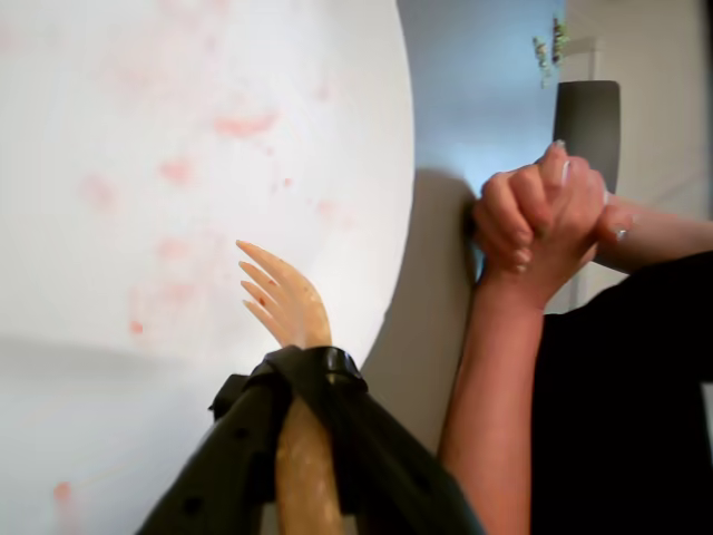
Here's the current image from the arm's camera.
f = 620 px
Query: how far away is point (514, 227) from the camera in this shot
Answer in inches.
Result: 14 inches
